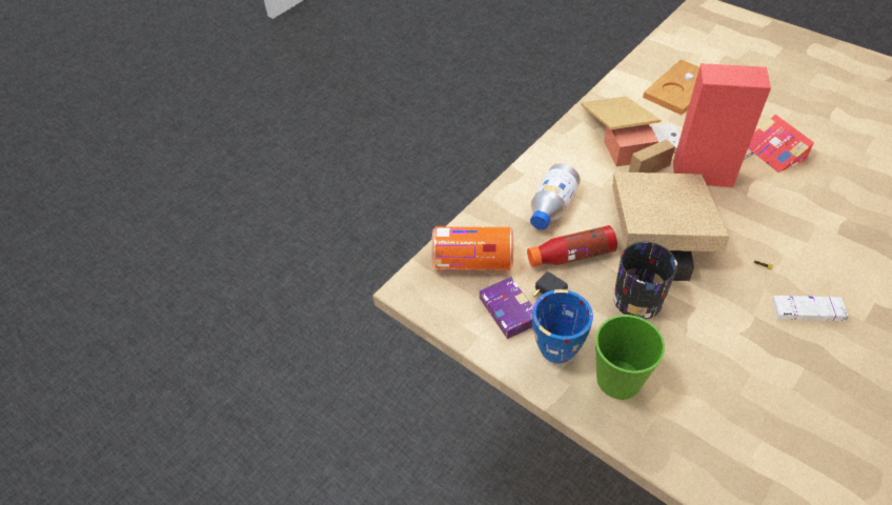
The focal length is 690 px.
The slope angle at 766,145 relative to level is 32 deg.
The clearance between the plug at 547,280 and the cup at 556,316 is 0.044 m.
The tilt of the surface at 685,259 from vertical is 90 deg.
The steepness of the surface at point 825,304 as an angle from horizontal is 0 deg.
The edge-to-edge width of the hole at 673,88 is 0.040 m.
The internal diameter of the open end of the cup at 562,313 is 0.070 m.
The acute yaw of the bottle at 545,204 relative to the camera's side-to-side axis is 63 deg.
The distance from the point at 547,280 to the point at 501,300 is 0.080 m.
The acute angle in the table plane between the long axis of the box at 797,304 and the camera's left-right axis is 4 deg.
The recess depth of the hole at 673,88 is 0.006 m.
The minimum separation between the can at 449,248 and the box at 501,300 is 0.013 m.
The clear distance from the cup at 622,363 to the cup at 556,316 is 0.012 m.
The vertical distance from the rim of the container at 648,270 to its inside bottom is 0.082 m.
